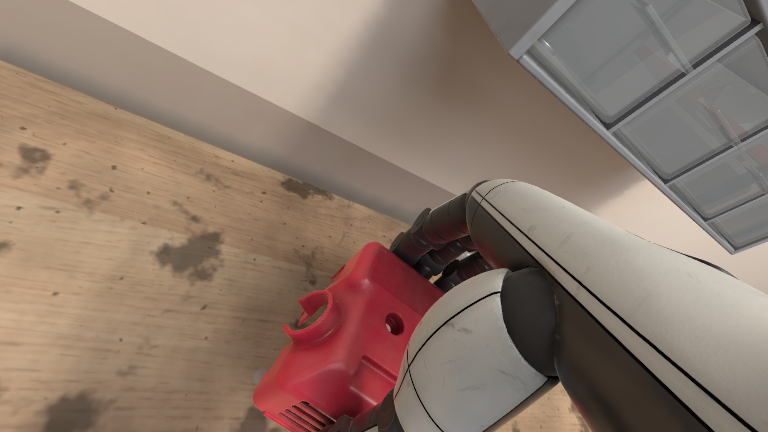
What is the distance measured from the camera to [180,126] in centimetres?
37.3

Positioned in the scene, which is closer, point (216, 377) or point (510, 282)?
point (510, 282)

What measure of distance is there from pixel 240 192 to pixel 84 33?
7.43 inches

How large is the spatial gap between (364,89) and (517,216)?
27.9 centimetres

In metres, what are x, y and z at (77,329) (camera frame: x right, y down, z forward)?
(-0.204, 0.075, 0.217)

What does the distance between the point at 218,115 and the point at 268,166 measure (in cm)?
8.5

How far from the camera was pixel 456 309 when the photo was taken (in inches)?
4.09

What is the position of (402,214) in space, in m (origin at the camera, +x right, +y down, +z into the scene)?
(0.030, -0.002, 0.524)

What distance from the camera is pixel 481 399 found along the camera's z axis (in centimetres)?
9.7

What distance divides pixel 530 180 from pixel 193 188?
0.435 m

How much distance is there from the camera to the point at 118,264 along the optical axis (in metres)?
0.251

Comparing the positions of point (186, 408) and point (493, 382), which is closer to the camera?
point (493, 382)

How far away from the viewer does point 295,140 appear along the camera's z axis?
399mm

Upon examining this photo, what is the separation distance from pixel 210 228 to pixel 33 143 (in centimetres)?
14.4

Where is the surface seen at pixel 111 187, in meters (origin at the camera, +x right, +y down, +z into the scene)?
(-0.232, -0.024, 0.279)

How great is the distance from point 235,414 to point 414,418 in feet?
0.640

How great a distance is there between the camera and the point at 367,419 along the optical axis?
0.137 m

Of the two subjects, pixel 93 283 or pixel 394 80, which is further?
pixel 394 80

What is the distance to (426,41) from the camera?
1.045ft

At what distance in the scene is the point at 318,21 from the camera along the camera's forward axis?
0.299 m

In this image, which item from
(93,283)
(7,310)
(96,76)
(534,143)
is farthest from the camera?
(534,143)

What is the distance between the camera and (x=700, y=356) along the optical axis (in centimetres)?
6.0

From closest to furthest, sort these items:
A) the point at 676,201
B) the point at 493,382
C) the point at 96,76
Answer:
1. the point at 493,382
2. the point at 676,201
3. the point at 96,76
